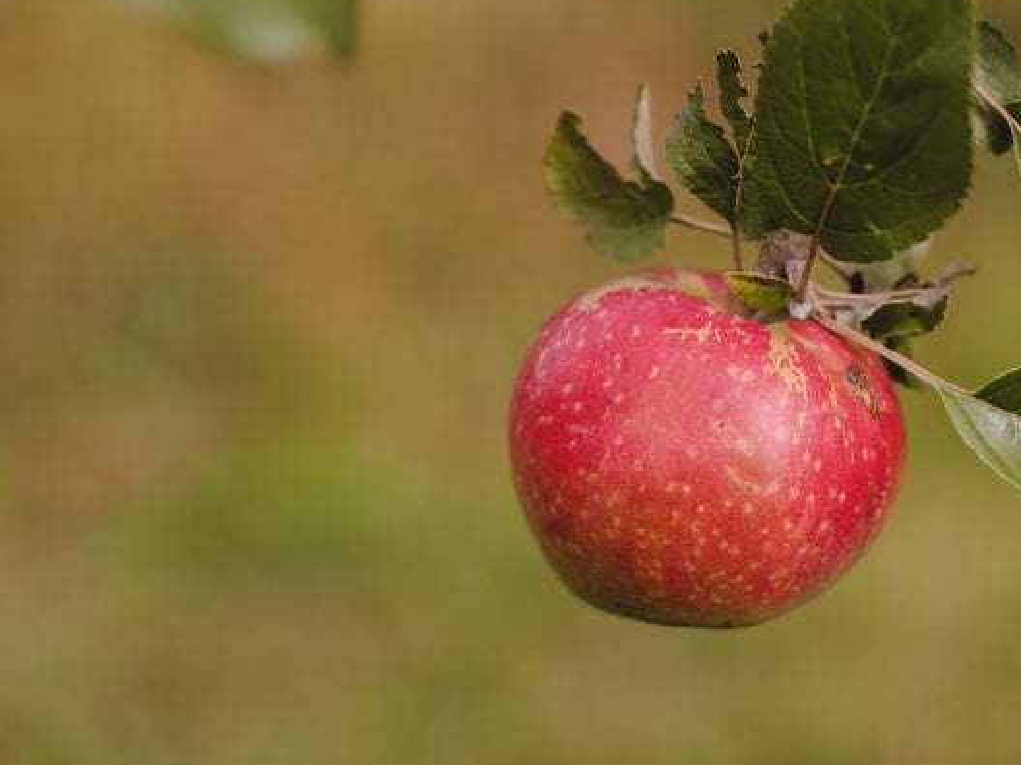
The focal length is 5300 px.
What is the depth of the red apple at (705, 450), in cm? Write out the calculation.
Endpoints: (506, 442), (904, 442)
Real size ≈ 6.5 cm
Size in the image = 904 − 506 = 398 px
Distance = focal length × real size / size in the image = 5300 × 6.5 / 398 = 86.6 cm
